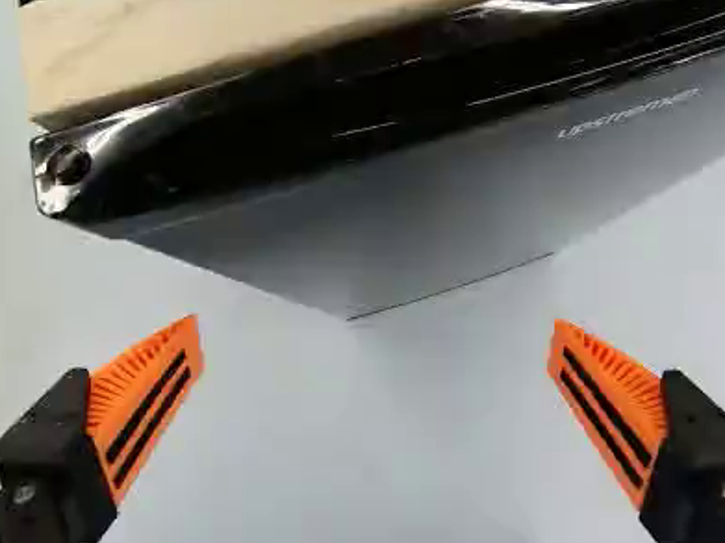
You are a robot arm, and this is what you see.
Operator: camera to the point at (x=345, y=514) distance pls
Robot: 87.4 centimeters
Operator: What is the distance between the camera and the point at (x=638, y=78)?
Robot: 16.8 centimeters
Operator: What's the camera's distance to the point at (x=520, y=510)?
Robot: 85.1 centimeters
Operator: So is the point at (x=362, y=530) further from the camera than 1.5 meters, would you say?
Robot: no
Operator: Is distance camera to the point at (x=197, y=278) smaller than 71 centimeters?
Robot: no
